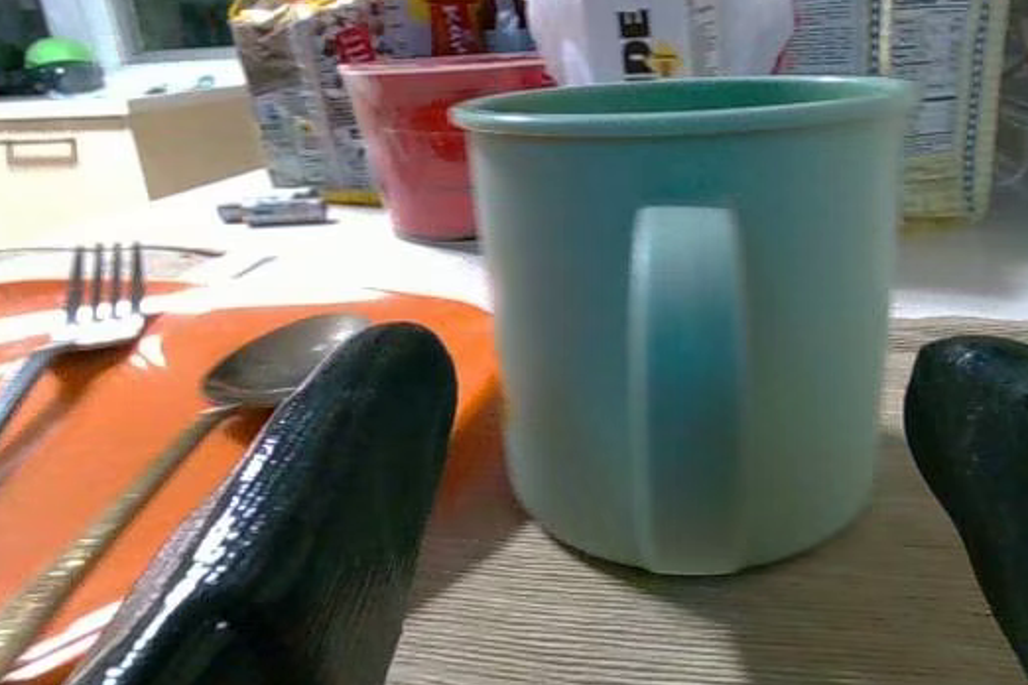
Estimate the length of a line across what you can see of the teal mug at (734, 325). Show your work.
Real span ≈ 6.9 cm
Edges: (499, 332), (887, 321)
Span in pixels = √((887 − 499)² + (332 − 321)²) = 388 px
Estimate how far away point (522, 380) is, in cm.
14.3
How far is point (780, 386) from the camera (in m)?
0.125
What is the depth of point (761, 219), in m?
0.116
